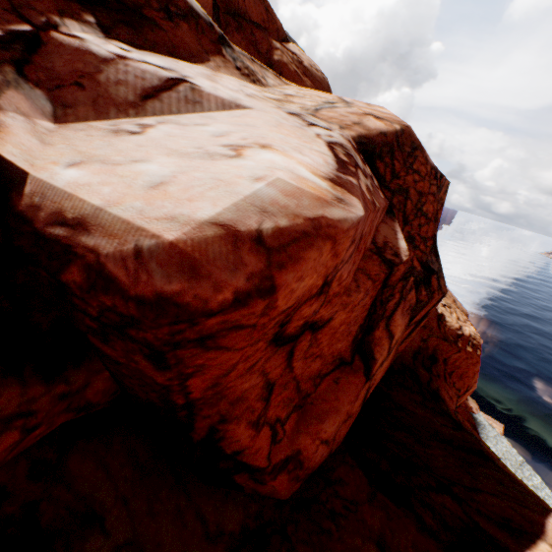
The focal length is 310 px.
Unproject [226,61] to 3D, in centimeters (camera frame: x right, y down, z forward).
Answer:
(-152, -663, 958)

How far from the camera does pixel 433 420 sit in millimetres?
10702

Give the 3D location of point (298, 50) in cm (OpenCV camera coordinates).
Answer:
(164, -1643, 2273)

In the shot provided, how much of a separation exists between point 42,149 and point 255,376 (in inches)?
187

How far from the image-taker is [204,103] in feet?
22.3

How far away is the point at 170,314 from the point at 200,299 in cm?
32

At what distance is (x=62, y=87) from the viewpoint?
220 inches

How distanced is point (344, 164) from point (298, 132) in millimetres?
1443

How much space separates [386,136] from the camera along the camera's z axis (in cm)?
907

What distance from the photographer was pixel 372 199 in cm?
597

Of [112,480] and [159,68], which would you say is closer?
[112,480]

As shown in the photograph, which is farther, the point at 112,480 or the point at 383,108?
the point at 383,108

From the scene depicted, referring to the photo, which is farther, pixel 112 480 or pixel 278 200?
pixel 112 480

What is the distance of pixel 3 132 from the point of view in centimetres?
423

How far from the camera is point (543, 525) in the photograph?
7.23 meters

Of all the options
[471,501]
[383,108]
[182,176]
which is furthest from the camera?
[383,108]

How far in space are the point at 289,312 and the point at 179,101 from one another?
17.4ft

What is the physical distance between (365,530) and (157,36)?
12.4 metres

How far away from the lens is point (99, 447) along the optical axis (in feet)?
16.3

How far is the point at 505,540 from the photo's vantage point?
6.82 meters

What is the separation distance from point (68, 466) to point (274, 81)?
1210 cm

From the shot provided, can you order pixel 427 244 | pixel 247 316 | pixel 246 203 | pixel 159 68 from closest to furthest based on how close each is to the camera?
pixel 247 316
pixel 246 203
pixel 159 68
pixel 427 244

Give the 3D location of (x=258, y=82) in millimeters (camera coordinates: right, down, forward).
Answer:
(-581, -6324, 10143)
